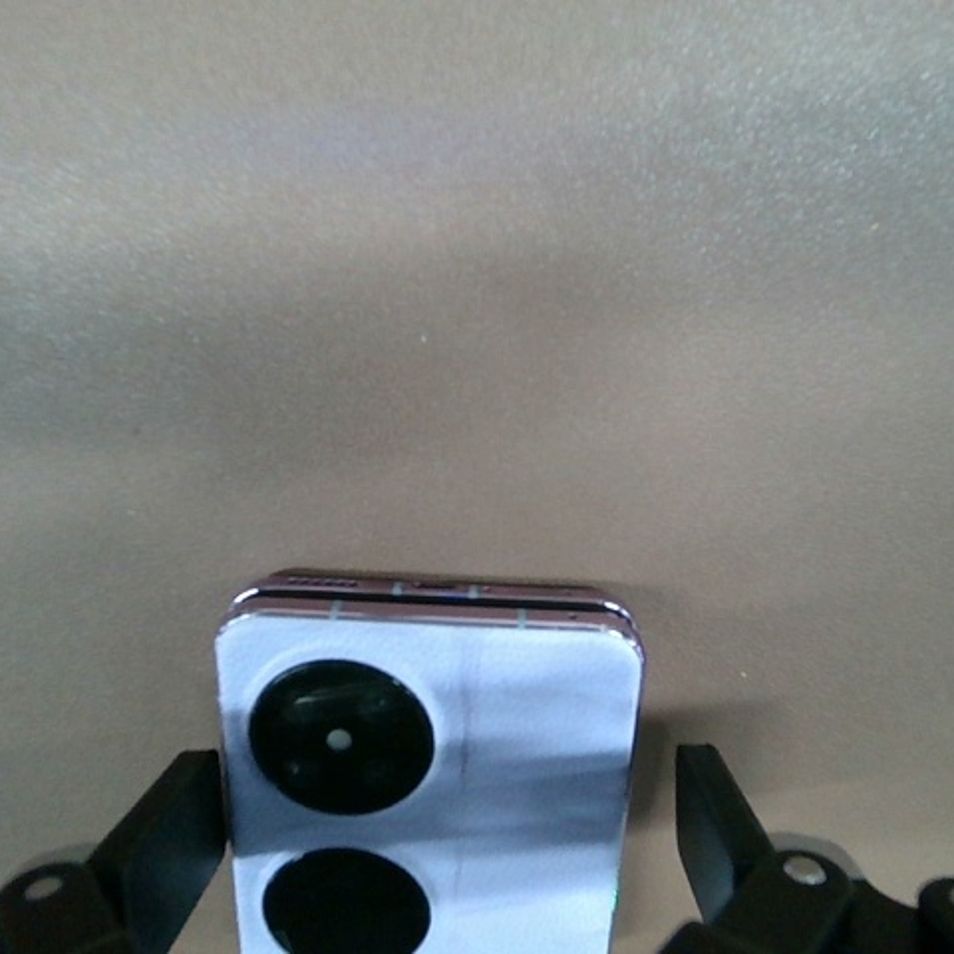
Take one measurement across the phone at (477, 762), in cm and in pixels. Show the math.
True size ≈ 6.9 cm
Edges: (225, 762), (631, 762)
Apparent size = 631 − 225 = 406 px
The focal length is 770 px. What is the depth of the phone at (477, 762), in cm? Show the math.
Distance from the camera = focal length × true size / apparent size = 770 × 6.9 / 406 = 13.1 cm
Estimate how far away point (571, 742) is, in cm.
13.0
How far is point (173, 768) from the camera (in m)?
0.139
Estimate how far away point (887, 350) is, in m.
0.124
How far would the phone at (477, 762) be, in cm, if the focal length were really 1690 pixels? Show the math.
Distance from the camera = focal length × true size / apparent size = 1690 × 6.9 / 406 = 28.7 cm
